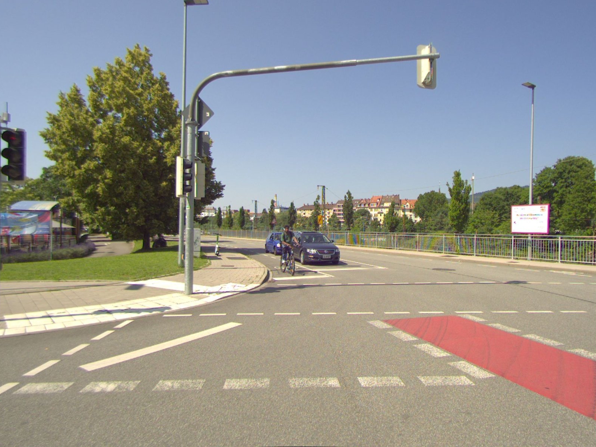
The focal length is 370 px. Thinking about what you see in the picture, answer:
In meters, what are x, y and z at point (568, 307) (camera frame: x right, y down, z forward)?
(5.33, 1.58, 7.10)

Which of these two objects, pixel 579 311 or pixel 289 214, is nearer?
pixel 579 311

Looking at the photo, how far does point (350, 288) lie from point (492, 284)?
387cm

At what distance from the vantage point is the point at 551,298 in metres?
7.86

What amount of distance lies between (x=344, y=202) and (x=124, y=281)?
98.8 ft

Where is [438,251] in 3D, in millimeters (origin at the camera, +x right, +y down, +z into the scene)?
(8950, 1731, 23178)

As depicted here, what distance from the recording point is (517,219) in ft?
66.4

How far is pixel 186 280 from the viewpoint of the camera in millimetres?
8737

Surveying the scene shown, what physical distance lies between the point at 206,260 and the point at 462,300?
991cm

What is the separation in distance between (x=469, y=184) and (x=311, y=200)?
2174cm

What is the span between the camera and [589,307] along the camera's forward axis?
7.08 meters

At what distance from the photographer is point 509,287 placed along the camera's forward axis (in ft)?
30.6

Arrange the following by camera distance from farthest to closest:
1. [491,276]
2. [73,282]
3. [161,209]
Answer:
1. [161,209]
2. [491,276]
3. [73,282]

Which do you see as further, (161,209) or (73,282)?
(161,209)

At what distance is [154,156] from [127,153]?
2535 mm

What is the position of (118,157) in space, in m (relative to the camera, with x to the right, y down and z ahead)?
(-9.74, -3.44, 20.16)

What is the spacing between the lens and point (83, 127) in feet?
65.1

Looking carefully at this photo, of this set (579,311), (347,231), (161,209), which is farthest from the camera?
(347,231)

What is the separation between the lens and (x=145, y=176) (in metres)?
22.2

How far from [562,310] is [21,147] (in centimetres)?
1005

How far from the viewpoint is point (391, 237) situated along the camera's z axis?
104 ft

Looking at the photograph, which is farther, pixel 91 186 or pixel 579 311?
pixel 91 186

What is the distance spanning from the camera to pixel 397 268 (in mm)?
13847
